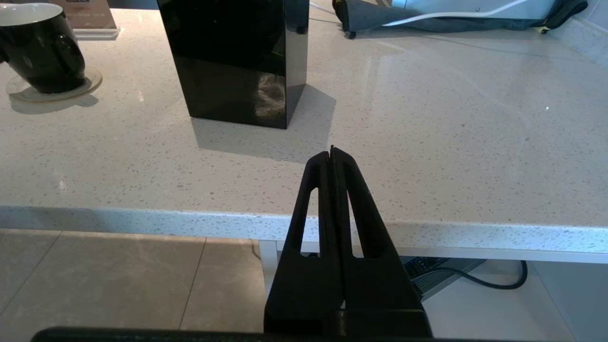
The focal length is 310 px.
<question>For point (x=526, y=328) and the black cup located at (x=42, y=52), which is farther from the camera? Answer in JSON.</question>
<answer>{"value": "point (x=526, y=328)"}</answer>
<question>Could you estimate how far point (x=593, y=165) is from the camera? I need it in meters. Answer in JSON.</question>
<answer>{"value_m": 0.358}</answer>
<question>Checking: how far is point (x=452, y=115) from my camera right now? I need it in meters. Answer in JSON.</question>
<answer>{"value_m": 0.418}</answer>
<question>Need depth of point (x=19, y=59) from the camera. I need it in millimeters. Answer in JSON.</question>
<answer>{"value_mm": 389}</answer>
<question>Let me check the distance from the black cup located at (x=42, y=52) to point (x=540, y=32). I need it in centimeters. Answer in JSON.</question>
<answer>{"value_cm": 90.8}</answer>
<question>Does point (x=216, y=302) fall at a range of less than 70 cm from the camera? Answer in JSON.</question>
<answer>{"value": false}</answer>
